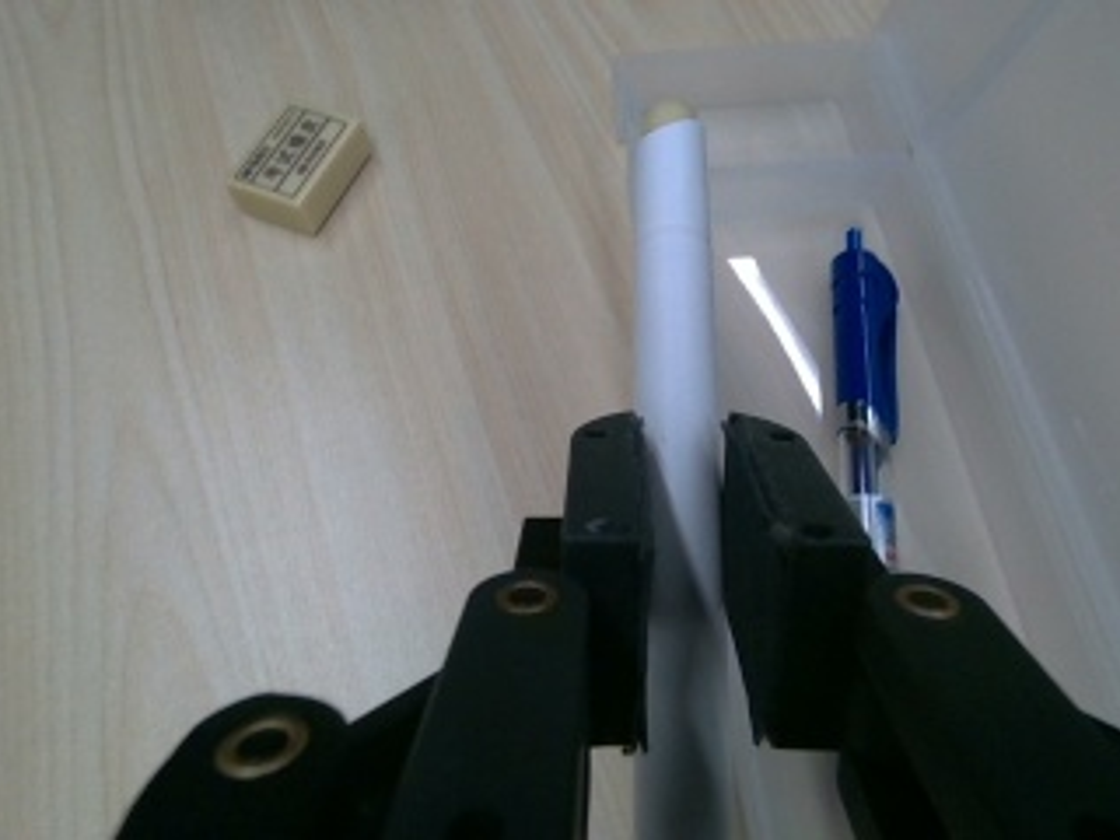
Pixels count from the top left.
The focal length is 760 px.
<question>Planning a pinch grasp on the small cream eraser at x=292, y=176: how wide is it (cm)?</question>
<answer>2.3 centimeters</answer>
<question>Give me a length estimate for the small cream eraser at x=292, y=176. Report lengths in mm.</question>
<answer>32 millimeters</answer>
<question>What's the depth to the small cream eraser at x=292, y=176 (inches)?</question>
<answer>7.6 inches</answer>
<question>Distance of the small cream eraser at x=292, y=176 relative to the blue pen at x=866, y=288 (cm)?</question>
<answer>14.6 centimeters</answer>
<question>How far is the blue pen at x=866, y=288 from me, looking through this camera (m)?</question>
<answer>0.186 meters</answer>
